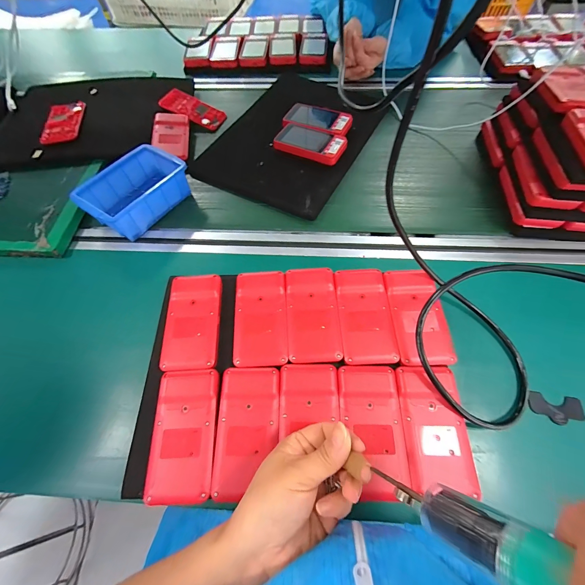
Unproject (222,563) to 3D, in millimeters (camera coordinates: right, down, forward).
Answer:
(-48, 185, 187)

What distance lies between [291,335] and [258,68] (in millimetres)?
673

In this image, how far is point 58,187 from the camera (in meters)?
0.471

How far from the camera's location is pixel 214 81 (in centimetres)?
63.1

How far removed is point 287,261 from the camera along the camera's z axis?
406 millimetres

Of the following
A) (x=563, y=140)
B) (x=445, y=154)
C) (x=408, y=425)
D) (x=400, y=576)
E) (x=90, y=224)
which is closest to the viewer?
(x=400, y=576)

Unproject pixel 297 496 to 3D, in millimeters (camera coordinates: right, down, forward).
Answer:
(3, 146, 195)

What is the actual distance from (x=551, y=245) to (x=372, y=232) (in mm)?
270

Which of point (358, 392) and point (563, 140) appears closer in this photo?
point (358, 392)

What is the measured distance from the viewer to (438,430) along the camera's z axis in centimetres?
27.2

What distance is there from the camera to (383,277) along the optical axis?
0.348m

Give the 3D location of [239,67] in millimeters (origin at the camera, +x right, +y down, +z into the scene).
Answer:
(-127, -533, 649)

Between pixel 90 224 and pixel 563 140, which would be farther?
pixel 90 224

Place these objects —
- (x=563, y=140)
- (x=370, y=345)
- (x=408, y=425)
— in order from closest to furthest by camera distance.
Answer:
(x=408, y=425) < (x=370, y=345) < (x=563, y=140)

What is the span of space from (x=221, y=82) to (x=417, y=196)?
1.730 ft

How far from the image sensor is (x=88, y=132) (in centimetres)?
56.8

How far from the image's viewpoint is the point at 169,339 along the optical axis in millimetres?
322

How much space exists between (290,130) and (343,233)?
236mm

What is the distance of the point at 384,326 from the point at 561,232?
0.325 m

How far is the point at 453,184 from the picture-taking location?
0.469 meters

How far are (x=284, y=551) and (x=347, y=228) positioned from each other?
37.8cm

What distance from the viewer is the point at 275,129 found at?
51.8cm

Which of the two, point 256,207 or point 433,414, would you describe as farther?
point 256,207
